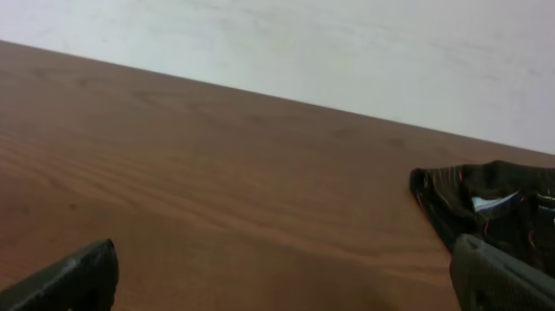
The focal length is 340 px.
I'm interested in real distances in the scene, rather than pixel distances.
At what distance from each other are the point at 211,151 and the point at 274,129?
113mm

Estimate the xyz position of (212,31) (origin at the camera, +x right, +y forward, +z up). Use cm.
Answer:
(-11.0, 56.9, 21.0)

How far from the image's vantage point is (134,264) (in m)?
0.289

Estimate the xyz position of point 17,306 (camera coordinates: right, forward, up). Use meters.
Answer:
(-0.047, 0.063, -0.028)

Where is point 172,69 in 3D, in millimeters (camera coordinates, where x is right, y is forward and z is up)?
(-194, 624, 159)

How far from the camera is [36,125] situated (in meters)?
0.440

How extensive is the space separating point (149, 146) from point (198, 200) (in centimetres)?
12.1

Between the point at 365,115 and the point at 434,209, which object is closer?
the point at 434,209

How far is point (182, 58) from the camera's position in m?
0.607

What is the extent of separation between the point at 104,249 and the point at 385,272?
28.3cm

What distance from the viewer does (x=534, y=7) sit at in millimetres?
478

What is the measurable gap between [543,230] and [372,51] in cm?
33.2

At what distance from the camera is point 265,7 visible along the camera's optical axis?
0.530 meters

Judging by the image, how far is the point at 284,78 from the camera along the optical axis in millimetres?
586

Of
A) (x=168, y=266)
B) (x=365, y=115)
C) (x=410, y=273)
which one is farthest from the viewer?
(x=365, y=115)

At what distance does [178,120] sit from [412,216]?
0.340 metres

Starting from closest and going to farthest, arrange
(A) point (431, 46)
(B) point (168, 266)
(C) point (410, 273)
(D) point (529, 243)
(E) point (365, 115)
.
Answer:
(B) point (168, 266)
(C) point (410, 273)
(D) point (529, 243)
(A) point (431, 46)
(E) point (365, 115)

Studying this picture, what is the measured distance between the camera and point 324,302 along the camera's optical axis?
0.932 ft

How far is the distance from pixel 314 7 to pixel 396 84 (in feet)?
0.605

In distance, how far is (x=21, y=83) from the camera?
1.742ft

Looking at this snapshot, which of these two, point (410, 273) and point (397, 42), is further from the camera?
point (397, 42)

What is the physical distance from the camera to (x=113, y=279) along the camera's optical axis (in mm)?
97

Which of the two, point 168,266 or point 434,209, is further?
point 434,209
